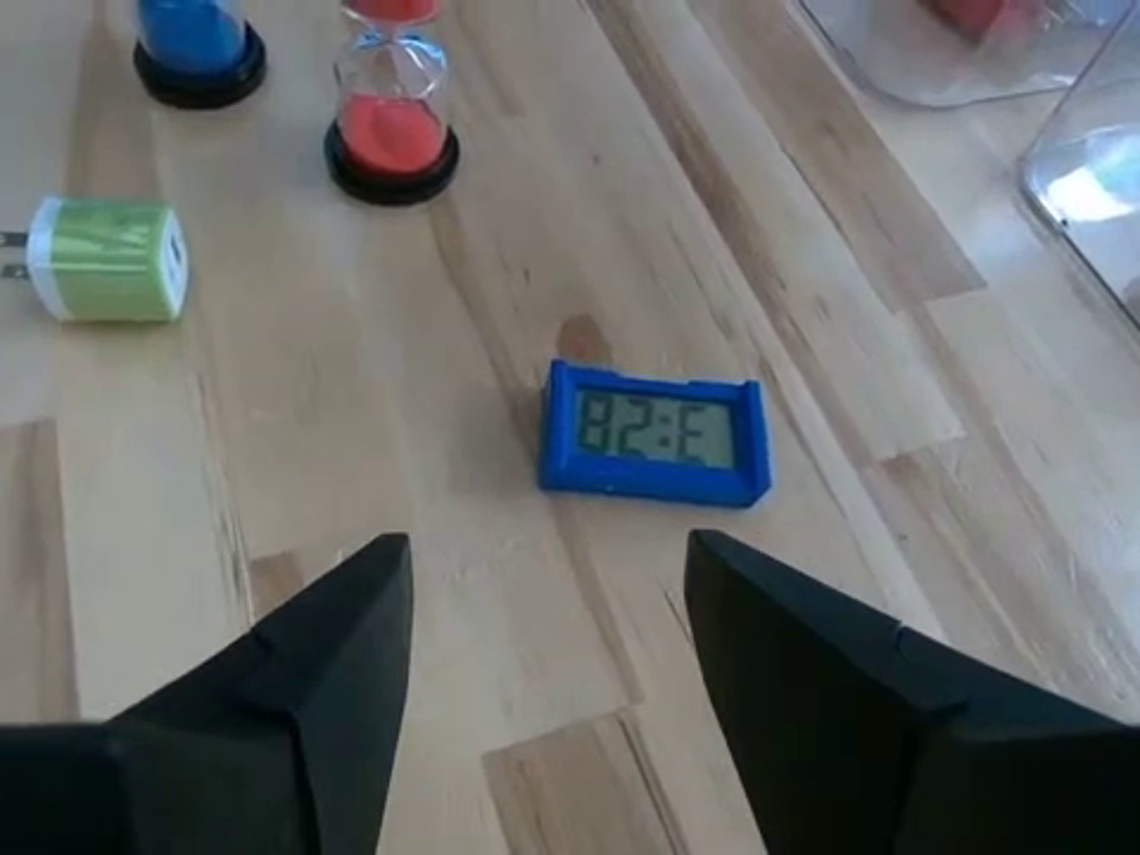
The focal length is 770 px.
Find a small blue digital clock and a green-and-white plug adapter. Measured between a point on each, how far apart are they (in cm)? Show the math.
Small blue digital clock: at (651, 438), depth: about 21.6 cm
Green-and-white plug adapter: at (93, 262), depth: about 20.8 cm
Offset in the image plane: about 16.1 cm
Depth offset = 21.6 - 20.8 = 0.8 cm
Total distance = sqrt(offset in the image plane^2 + depth offset^2) = sqrt(16.1^2 + 0.8^2) = 16.1 cm
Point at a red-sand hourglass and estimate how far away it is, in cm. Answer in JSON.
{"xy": [388, 100], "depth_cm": 24.0}
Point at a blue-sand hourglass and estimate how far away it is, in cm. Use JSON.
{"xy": [198, 48], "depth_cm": 26.2}
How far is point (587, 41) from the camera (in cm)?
31.2
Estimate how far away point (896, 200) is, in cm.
28.7
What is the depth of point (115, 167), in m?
0.26
